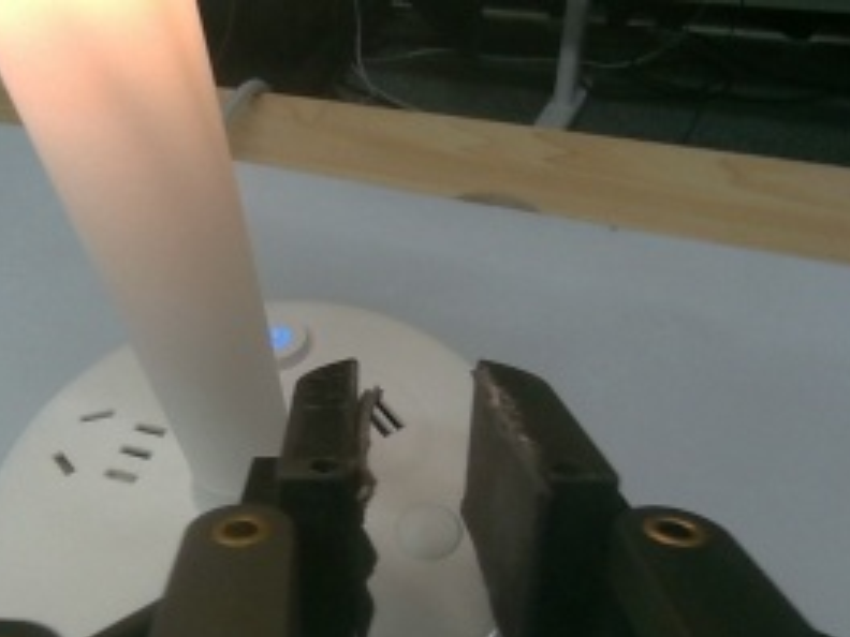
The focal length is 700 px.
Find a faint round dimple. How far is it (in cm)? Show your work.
Pixel: (423, 526)
Edge pixels: (429, 506), (429, 558)
Apparent span = 558 − 506 = 52 px
True span ≈ 1.0 cm
Distance from the camera = focal length × true span / apparent span = 700 × 1.0 / 52 = 13.5 cm
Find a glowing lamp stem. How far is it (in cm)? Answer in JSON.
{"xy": [133, 226], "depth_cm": 8.8}
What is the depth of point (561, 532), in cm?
7.5
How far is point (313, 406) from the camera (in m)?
0.10
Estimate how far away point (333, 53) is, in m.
1.73
